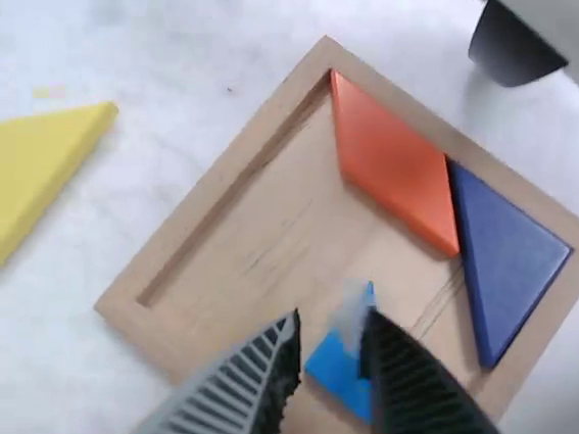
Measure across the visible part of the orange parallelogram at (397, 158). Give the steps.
Actual span ≈ 2.7 cm
Opposite edges: (368, 196), (417, 134)
Span in the image = √((417 - 368)² + (196 - 134)²) = 79 px
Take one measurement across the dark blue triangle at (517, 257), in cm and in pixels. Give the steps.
Actual span ≈ 3.6 cm
Opposite edges: (464, 266), (573, 249)
Span in the image = √((573 - 464)² + (266 - 249)²) = 110 px
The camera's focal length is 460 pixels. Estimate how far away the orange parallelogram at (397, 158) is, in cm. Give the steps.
Depth = focal length · actual span / span in the image = 460 · 2.7 / 79 = 15.7 cm
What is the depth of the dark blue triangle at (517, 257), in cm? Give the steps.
Depth = focal length · actual span / span in the image = 460 · 3.6 / 110 = 15.1 cm
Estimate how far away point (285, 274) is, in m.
0.16
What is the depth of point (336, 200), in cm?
16.2
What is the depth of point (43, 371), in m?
0.15
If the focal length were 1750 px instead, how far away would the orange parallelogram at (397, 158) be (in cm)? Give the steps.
Depth = focal length · actual span / span in the image = 1750 · 2.7 / 79 = 59.8 cm
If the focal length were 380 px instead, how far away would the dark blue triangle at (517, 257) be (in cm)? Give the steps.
Depth = focal length · actual span / span in the image = 380 · 3.6 / 110 = 12.4 cm
